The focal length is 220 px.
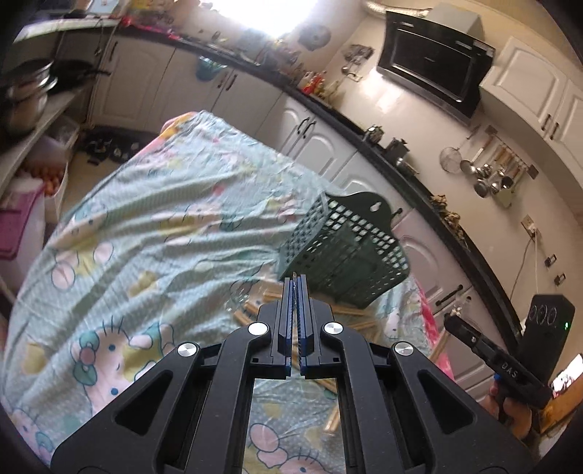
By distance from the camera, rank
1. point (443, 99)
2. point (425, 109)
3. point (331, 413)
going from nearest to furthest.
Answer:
point (331, 413) → point (443, 99) → point (425, 109)

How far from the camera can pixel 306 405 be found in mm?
195

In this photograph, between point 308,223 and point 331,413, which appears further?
point 308,223

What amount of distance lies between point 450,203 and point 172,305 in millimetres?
1429

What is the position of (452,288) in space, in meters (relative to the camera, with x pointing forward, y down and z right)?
(0.658, 0.209, 0.596)

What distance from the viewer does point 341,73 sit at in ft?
5.449

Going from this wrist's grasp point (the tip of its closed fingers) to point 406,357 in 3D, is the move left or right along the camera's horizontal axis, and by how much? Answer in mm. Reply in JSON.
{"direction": "right", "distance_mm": 39}

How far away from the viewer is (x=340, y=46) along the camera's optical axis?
1.627 meters

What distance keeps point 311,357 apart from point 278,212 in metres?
0.371

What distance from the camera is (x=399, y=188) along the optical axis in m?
0.824

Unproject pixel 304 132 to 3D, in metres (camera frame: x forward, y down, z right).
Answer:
(1.246, -0.595, 0.076)

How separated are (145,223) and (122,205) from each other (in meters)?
0.041

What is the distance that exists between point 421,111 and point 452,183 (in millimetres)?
567

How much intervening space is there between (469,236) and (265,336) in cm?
140.6

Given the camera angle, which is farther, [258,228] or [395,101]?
[395,101]

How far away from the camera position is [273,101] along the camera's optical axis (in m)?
1.421

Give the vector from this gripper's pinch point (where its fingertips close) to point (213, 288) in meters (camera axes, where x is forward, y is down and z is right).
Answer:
(0.105, 0.028, -0.087)

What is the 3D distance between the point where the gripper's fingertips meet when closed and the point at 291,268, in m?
0.174

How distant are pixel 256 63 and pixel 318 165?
3.738 feet

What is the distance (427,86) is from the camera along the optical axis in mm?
1057

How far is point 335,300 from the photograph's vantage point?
1.153 feet

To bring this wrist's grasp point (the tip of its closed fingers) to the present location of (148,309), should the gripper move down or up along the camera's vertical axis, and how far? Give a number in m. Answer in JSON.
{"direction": "down", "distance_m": 0.040}

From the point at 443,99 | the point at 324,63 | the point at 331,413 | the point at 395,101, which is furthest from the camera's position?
the point at 324,63

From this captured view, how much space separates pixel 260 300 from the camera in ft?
0.887

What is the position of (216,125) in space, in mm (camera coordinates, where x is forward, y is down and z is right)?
(544, -291, -205)

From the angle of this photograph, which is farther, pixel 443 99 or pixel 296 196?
pixel 443 99

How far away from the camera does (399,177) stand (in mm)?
819
